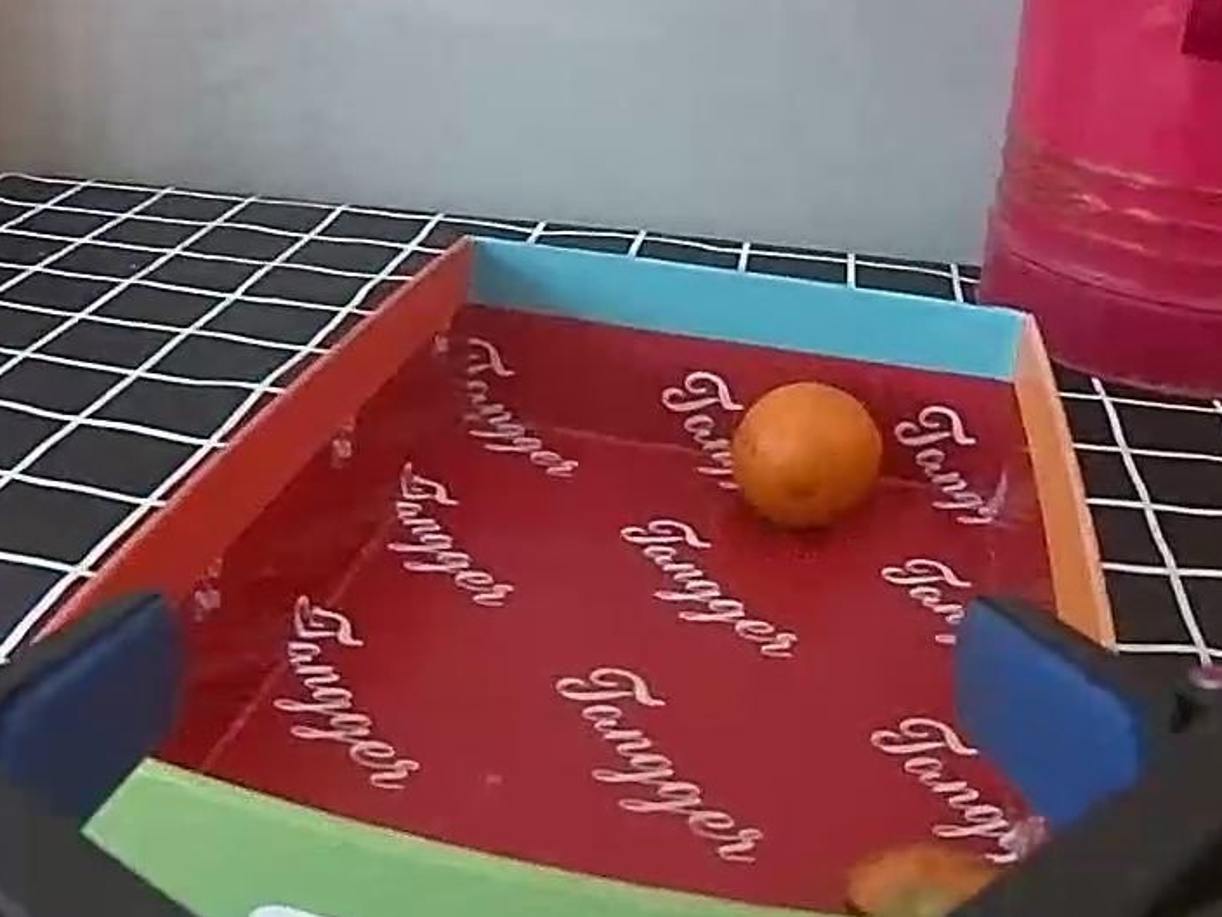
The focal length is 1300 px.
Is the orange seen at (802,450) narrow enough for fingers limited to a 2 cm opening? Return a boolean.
false
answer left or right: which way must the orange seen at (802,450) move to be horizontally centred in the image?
left
